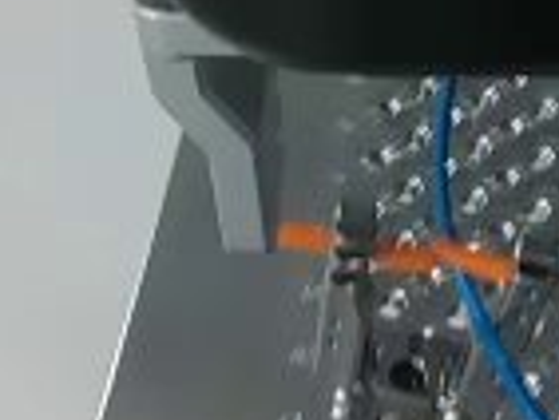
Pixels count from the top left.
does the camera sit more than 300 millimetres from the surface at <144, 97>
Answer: Yes
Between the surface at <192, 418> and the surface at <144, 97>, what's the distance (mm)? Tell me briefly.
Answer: ~112 millimetres
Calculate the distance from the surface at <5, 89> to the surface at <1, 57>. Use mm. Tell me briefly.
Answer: The distance is about 14 millimetres.
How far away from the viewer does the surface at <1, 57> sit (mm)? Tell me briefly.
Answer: 398 millimetres or so.
